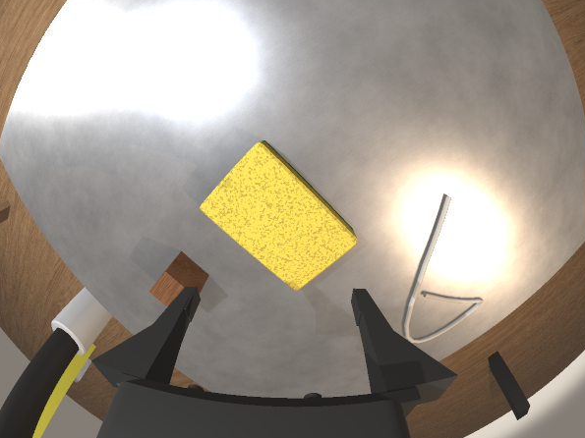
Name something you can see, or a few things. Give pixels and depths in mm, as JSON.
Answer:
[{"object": "sponge", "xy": [278, 217], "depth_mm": 199}, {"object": "cube", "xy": [178, 279], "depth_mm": 213}]

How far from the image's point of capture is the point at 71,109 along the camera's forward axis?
0.18 m

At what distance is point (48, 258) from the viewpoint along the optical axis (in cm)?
106.1

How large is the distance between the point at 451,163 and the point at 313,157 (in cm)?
13.0

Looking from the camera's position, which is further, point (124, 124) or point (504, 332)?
point (504, 332)

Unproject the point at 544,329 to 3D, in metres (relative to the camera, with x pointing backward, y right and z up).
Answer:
(-1.220, 2.082, -0.901)

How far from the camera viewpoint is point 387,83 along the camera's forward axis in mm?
179

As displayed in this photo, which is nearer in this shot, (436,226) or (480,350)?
(436,226)

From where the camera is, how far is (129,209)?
227mm

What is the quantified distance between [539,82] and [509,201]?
146mm

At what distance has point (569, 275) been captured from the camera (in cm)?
101.7

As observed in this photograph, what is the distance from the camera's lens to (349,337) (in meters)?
0.28

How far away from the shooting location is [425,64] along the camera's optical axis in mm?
169

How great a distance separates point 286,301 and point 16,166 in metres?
0.43

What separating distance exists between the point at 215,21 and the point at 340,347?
1.222 feet

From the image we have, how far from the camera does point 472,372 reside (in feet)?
4.43

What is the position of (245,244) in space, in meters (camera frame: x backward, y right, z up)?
(-0.208, -0.039, -0.021)
